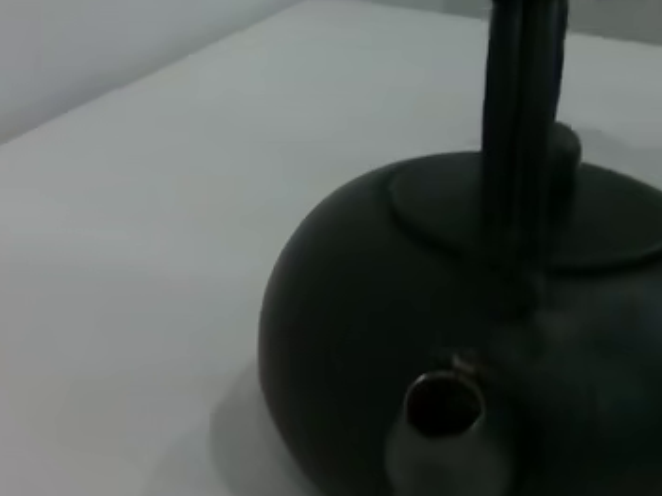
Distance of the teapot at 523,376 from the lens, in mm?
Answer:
258 millimeters
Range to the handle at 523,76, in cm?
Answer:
25.7 centimeters
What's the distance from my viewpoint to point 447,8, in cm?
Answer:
102.6 centimeters
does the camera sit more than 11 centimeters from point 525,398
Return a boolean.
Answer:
True
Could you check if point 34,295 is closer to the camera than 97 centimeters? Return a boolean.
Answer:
True
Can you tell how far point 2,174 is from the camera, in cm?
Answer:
52.1 centimeters
